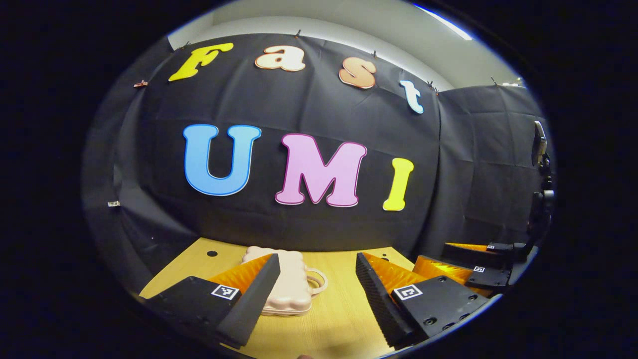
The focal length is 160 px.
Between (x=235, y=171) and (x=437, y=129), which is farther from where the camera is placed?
(x=437, y=129)

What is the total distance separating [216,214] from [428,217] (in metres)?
1.20

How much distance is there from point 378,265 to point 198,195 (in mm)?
685

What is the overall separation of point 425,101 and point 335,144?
0.77 meters

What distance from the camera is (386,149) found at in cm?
72.2

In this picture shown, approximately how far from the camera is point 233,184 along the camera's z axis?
0.54 metres

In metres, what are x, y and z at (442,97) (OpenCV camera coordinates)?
(0.955, -0.768, 0.830)

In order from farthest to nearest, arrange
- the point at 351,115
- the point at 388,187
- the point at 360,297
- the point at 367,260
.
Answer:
the point at 388,187 → the point at 351,115 → the point at 360,297 → the point at 367,260

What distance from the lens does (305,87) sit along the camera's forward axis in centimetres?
56.8

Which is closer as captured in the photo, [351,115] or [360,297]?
[360,297]

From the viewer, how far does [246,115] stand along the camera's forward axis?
0.52 m

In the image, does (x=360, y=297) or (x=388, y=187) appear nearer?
(x=360, y=297)

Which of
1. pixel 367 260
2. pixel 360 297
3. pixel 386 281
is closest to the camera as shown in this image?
pixel 386 281

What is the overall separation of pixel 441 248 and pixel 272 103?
1.32 metres

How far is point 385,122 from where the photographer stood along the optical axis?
69.8cm

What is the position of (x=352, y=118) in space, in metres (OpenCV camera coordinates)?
(0.129, -0.317, 0.650)

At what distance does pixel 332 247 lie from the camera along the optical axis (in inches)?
30.01

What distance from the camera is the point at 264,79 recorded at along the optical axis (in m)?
0.51

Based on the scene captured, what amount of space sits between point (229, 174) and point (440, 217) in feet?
3.87

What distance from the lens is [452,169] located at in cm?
80.6

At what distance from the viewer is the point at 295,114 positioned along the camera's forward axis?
0.58 m

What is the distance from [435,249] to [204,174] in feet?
4.44

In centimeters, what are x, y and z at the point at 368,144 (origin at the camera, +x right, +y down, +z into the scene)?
(20.7, -19.4, 69.1)
